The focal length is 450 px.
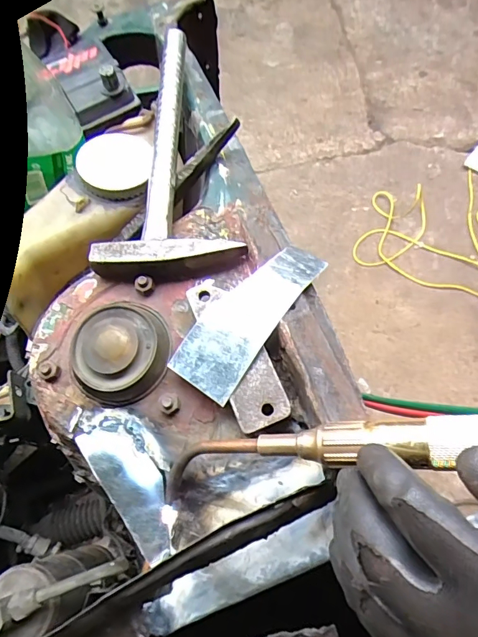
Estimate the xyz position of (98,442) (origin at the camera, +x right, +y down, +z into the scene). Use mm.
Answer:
(-102, 90, 325)

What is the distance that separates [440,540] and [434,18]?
2343 millimetres

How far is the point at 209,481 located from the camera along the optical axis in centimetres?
32.2

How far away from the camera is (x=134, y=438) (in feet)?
1.07

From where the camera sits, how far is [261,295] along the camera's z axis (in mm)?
332

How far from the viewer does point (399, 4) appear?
1913 mm

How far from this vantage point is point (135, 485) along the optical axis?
31.9 centimetres

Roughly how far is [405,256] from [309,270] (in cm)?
121.9

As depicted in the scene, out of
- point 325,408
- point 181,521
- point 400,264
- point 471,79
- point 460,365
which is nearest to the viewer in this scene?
point 325,408

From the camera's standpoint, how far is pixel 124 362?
1.039 ft

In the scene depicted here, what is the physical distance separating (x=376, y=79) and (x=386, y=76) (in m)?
0.05

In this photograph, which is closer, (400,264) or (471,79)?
(400,264)

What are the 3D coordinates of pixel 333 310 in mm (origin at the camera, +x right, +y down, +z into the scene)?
(290, -24, 1380)

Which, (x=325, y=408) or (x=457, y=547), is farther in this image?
(x=325, y=408)

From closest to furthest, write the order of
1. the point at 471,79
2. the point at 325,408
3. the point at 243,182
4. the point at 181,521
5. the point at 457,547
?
the point at 457,547, the point at 325,408, the point at 181,521, the point at 243,182, the point at 471,79

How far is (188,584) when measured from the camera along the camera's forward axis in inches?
12.02

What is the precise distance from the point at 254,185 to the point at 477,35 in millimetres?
2172

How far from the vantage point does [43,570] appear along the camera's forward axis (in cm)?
39.0

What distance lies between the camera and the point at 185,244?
34.3cm

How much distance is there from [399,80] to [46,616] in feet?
6.54

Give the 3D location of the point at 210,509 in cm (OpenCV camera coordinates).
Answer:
(-2.0, 13.5, 31.7)

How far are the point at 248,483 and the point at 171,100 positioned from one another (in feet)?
1.11

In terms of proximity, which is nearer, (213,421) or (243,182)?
(213,421)
